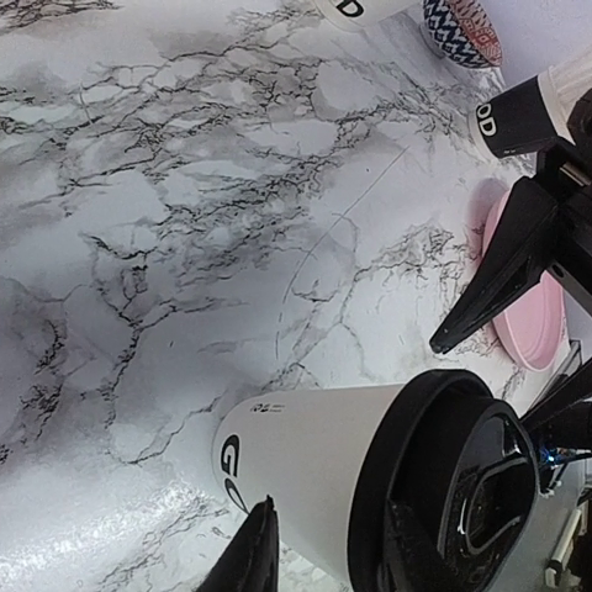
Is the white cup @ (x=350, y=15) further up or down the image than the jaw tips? Up.
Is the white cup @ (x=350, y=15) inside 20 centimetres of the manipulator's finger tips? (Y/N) N.
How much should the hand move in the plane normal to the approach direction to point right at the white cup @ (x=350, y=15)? 1.6 centimetres right, 17.7 centimetres up.
